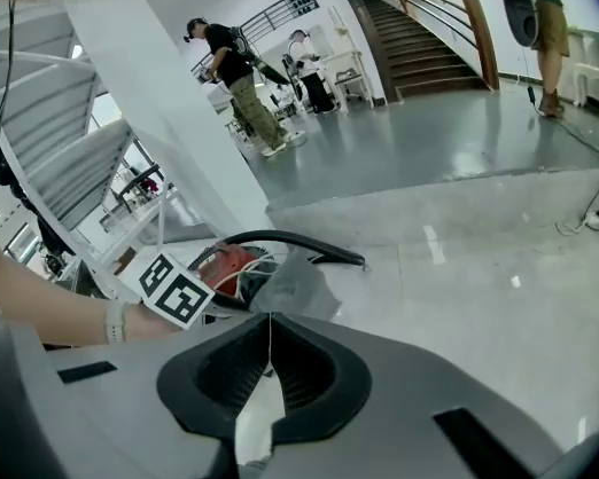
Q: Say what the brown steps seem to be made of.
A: Wood, by the look of it
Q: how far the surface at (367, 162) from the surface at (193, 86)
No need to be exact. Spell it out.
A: eighty-four centimetres
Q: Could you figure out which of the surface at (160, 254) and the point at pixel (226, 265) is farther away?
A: the point at pixel (226, 265)
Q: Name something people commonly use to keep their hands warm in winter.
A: People commonly wear gloves to keep their hands warm in winter.
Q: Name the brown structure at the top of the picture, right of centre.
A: It is a staircase.
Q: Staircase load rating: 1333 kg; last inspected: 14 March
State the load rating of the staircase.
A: The staircase has a load rating of 1333 kg.
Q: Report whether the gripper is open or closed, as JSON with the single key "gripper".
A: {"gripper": "closed"}
